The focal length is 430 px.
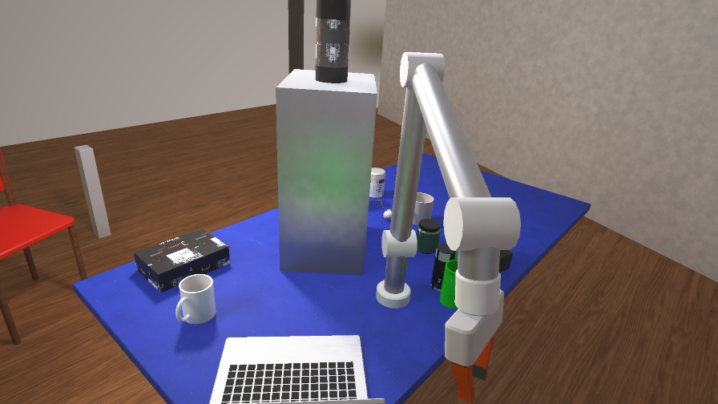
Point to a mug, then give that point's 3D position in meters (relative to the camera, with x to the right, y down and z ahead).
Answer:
(196,302), at (-0.383, 0.237, 1.011)

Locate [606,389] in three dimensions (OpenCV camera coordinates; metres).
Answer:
(1.115, 0.844, 1.931)

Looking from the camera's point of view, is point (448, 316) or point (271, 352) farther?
point (448, 316)

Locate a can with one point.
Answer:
(377,183)

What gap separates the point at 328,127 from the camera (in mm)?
1075

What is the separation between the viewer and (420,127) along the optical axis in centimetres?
92.8

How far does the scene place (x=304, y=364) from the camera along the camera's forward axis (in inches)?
36.45

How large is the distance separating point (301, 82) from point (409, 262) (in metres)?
0.629

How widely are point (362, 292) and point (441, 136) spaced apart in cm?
62.9

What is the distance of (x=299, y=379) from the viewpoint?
0.888m

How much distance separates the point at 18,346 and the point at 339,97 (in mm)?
1982

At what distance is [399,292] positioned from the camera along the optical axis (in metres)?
1.134

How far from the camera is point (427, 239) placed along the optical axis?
4.474 ft

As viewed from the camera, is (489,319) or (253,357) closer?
(489,319)

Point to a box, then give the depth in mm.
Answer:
[181, 259], 1178 mm

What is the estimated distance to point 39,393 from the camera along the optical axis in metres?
1.740

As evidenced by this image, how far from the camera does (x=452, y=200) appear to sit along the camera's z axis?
56.2cm

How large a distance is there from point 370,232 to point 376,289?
0.327 meters

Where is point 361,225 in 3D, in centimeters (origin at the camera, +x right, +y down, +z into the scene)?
(0.6, 6.6, 119.1)

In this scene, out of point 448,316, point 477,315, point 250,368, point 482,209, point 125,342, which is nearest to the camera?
point 482,209
